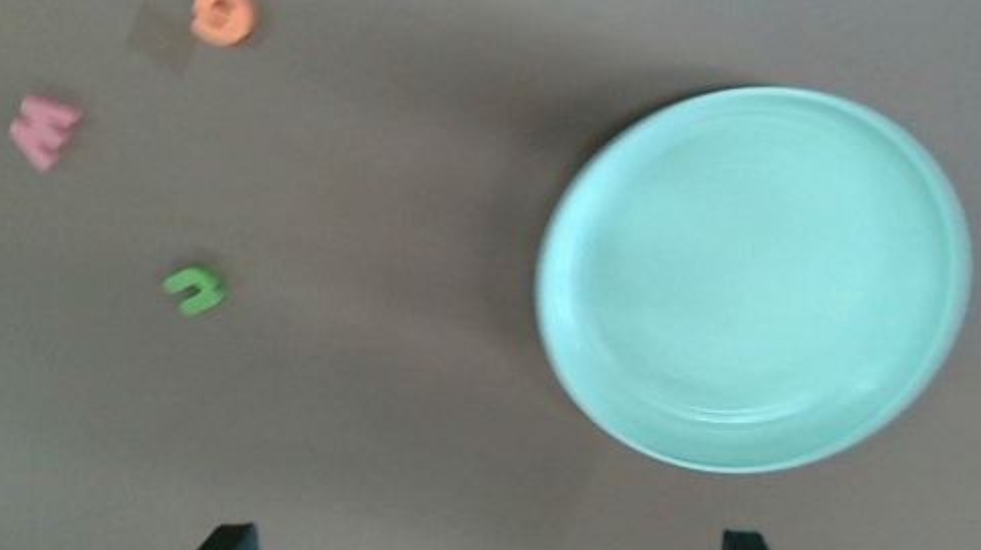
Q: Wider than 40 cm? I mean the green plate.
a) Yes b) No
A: b)
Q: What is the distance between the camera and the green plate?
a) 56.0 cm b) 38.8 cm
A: b)
